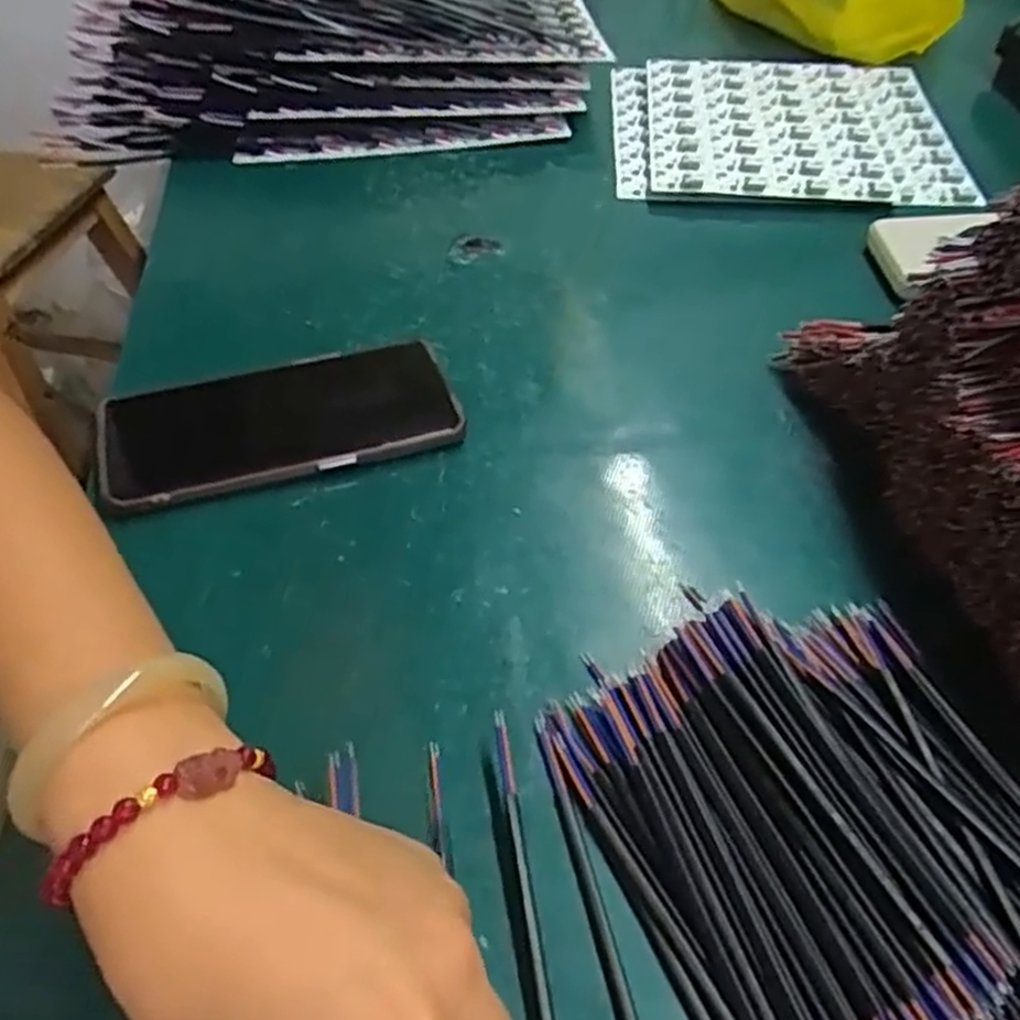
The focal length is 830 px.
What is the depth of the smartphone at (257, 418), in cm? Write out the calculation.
Opposite edges: (95, 462), (451, 391)
Actual size parallel to the image plane ≈ 17.7 cm
Size in pixels = √((451 − 95)² + (462 − 391)²) = 363 px
Depth = focal length × actual size / size in pixels = 830 × 17.7 / 363 = 40.5 cm
